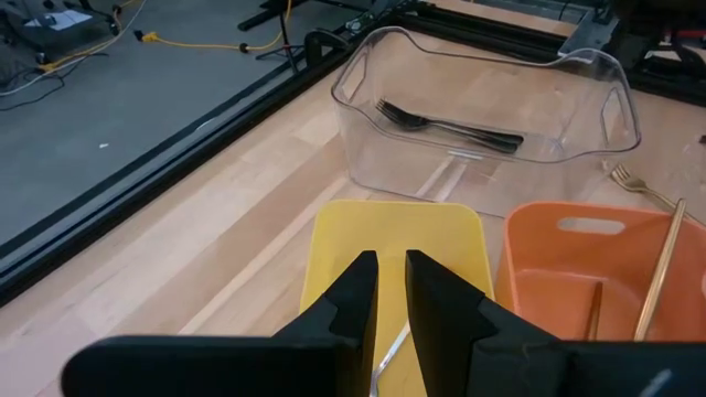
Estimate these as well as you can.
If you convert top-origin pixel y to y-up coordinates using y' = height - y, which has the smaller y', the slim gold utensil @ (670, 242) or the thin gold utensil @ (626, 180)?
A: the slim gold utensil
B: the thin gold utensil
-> A
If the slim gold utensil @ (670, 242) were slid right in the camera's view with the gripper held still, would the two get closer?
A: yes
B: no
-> B
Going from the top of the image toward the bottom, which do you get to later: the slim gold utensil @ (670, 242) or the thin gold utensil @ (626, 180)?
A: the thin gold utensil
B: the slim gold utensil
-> B
